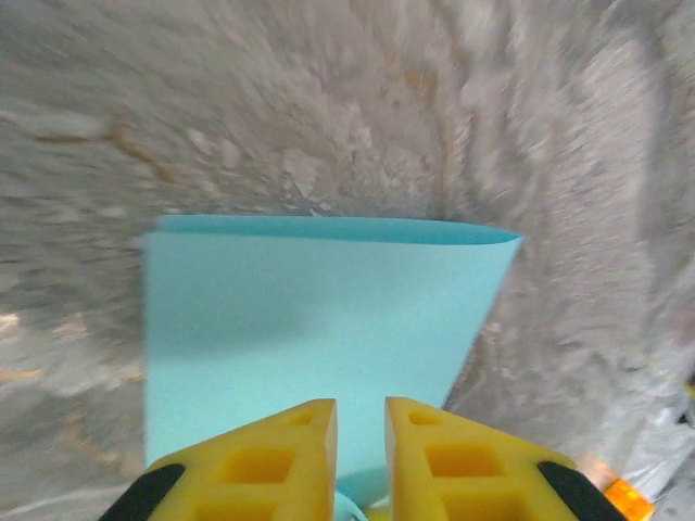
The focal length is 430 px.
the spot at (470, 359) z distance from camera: 6 inches
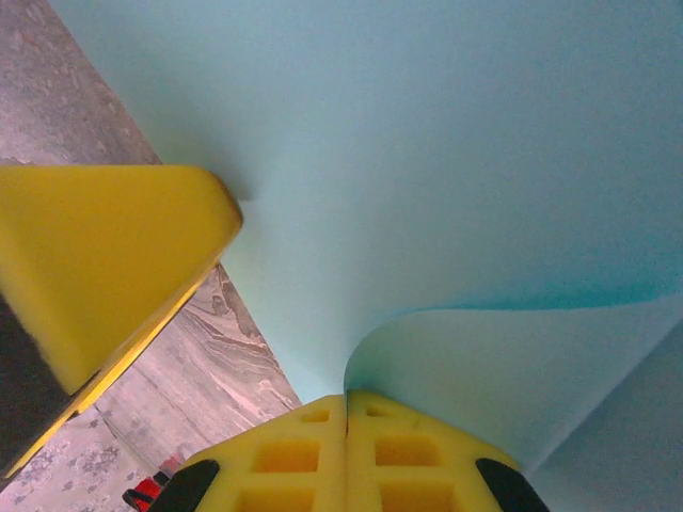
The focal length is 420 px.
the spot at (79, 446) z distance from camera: 23 inches
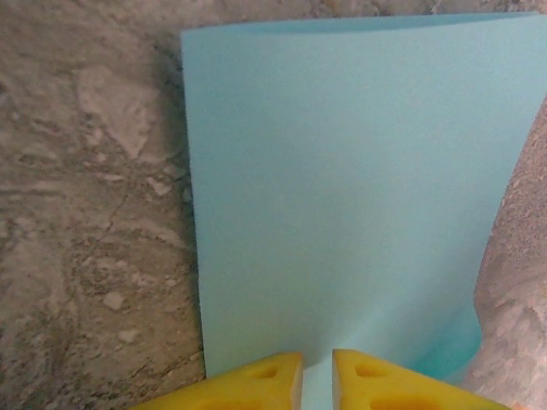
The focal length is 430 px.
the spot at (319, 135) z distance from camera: 3 inches
